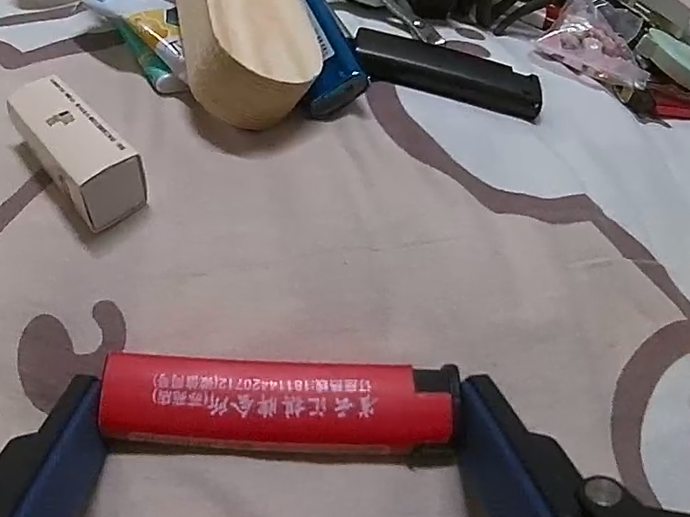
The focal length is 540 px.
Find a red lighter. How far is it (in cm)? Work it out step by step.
Position in the image: (275, 410)
Endpoints: (275, 454), (279, 362)
Size in pixels = sqrt((279 - 275)^2 + (454 - 362)^2) = 92 px
True size ≈ 1.9 cm
Distance from the camera = focal length * true size / size in pixels = 540 * 1.9 / 92 = 11.2 cm
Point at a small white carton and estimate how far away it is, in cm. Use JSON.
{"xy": [76, 152], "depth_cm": 13.2}
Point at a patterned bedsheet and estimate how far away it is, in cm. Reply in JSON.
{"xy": [370, 256], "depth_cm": 13.9}
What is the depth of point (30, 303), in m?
0.123
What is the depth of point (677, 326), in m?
0.131
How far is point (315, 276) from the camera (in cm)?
13.4
